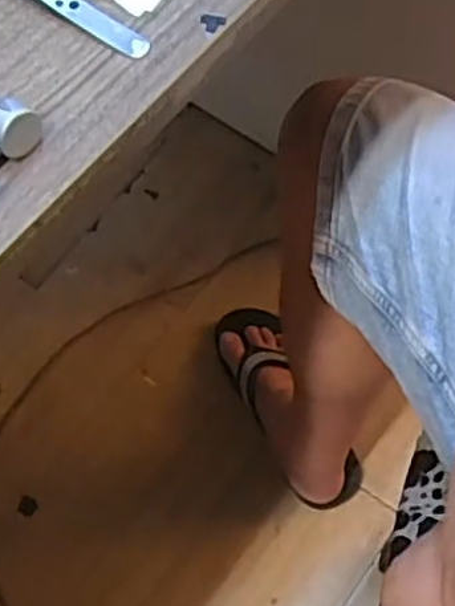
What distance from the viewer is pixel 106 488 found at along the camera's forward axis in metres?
1.01

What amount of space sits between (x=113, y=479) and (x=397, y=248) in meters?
0.63

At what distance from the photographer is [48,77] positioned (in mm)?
311

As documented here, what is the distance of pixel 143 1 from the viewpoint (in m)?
0.33

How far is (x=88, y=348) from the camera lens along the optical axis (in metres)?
1.10

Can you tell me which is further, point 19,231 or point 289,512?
point 289,512

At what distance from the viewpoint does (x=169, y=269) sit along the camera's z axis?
3.774ft

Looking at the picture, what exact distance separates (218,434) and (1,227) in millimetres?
783

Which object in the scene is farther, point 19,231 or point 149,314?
point 149,314

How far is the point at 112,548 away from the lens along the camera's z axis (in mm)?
983

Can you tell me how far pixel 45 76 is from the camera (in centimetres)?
31.2

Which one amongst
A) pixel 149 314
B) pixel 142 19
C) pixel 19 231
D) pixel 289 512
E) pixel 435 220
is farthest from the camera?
pixel 149 314

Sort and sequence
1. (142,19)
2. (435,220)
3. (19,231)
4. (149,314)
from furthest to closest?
(149,314), (435,220), (142,19), (19,231)

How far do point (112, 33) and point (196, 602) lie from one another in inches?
31.28

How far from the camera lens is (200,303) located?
1074 millimetres

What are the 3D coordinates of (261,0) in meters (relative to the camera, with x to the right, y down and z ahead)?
(0.013, -0.117, 0.328)

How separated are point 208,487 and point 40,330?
31.0cm

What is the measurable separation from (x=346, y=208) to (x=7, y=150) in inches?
11.15

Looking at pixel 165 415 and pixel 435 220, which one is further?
pixel 165 415

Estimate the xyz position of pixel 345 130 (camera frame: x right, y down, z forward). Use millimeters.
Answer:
(75, -109, 537)

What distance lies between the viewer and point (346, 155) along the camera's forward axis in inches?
20.79

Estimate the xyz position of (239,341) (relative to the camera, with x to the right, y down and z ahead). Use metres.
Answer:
(0.015, 0.050, 1.036)

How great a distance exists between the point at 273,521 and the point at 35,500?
0.30 metres
